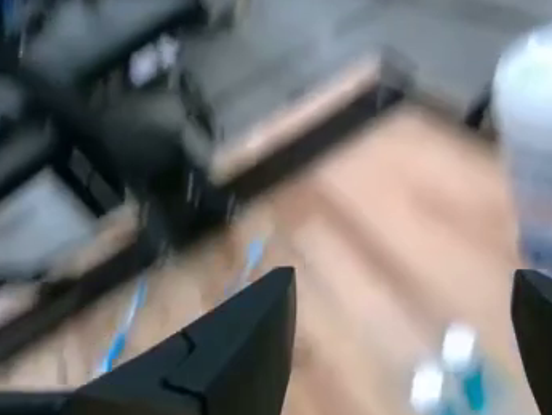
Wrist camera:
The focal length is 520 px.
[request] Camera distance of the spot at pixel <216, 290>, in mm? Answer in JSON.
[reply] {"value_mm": 654}
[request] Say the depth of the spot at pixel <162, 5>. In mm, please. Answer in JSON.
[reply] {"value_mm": 1162}
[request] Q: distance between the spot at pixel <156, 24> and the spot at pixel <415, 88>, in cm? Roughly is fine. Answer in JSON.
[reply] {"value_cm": 63}
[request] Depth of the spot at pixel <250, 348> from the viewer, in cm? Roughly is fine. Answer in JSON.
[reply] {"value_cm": 8}
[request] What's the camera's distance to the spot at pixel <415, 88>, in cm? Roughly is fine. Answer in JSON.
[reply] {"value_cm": 77}
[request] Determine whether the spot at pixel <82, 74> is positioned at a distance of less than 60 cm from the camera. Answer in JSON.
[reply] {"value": false}
